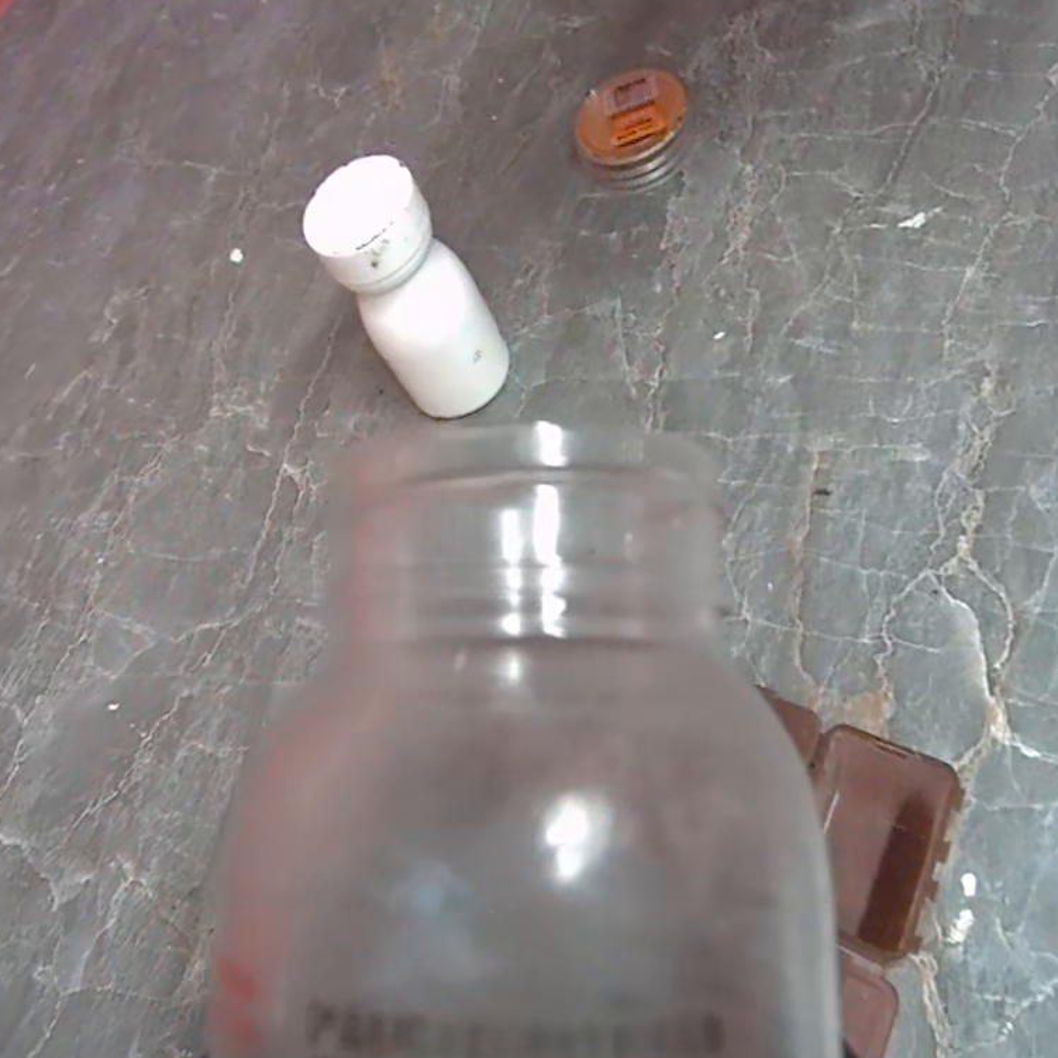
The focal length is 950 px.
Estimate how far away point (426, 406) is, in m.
0.299
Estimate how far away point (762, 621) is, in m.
0.241
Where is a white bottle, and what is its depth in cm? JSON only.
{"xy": [376, 244], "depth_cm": 24.2}
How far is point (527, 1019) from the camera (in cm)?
5.7
